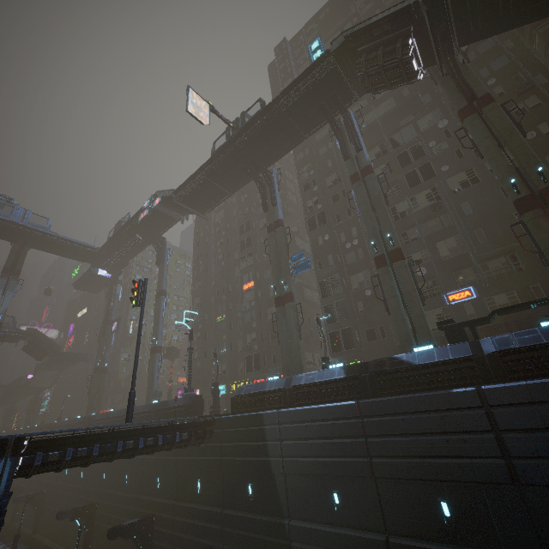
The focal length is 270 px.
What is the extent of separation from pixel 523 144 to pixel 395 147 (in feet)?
51.3

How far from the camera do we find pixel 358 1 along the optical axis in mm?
44094

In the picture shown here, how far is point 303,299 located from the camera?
3831cm

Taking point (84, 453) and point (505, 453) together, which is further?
point (84, 453)

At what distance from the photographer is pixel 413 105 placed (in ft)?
109

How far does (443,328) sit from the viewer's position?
56.3 ft

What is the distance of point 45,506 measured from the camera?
129 feet

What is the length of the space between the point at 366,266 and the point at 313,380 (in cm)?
1578

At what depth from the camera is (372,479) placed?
14.4 m

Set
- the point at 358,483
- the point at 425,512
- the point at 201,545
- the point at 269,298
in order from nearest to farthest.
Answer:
the point at 425,512 < the point at 358,483 < the point at 201,545 < the point at 269,298

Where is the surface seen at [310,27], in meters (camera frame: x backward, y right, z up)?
(-51.06, 6.78, 45.88)

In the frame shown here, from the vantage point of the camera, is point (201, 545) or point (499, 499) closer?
point (499, 499)

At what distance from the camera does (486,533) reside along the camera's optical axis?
11.2 metres

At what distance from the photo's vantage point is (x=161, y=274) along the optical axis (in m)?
46.7

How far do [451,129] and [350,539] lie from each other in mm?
34949

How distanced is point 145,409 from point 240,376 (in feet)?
39.3

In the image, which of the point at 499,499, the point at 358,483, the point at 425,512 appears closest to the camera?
the point at 499,499

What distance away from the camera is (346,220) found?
33031 mm

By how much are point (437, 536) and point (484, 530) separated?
198 cm

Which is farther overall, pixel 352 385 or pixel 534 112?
pixel 534 112

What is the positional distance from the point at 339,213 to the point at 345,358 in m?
17.4

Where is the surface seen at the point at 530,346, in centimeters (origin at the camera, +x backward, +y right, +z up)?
(-1228, 1146, -324)

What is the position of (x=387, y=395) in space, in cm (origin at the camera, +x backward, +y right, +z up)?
(-1525, 627, -670)
